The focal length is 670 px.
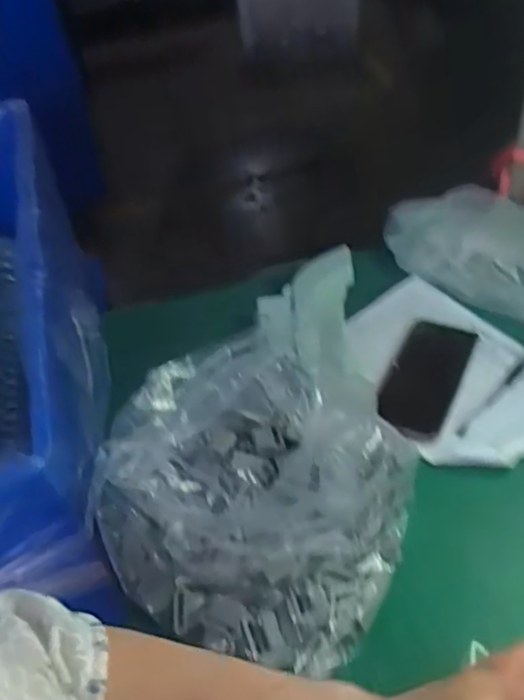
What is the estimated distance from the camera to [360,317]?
0.806 metres

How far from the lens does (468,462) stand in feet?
2.083

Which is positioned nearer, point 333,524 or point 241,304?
point 333,524

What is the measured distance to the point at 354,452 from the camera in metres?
0.563

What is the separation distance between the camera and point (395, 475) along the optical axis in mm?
594

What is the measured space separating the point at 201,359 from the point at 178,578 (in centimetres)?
21.4

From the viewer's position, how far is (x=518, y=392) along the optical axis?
0.697 meters

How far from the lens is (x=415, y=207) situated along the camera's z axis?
83.5 cm

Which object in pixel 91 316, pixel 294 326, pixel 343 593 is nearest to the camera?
pixel 343 593

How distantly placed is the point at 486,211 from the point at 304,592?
1.678 ft

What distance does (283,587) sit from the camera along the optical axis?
1.795ft

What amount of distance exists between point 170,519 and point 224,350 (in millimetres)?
181

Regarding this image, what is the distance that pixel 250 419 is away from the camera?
0.647m

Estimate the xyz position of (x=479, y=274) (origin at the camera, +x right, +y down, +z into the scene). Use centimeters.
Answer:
(25.5, -8.7, 78.5)

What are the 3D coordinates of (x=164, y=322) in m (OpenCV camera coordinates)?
(-0.124, -0.035, 0.872)

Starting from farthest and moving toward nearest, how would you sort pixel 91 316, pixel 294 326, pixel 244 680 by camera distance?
pixel 91 316, pixel 294 326, pixel 244 680

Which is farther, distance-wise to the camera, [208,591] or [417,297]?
[417,297]

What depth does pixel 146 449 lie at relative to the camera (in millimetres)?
600

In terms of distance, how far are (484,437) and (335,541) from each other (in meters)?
0.212

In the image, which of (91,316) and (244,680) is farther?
(91,316)

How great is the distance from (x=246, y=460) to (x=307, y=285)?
0.227m

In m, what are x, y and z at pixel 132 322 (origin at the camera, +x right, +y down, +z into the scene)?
(-0.165, -0.035, 0.872)

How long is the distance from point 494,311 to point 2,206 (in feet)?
2.576
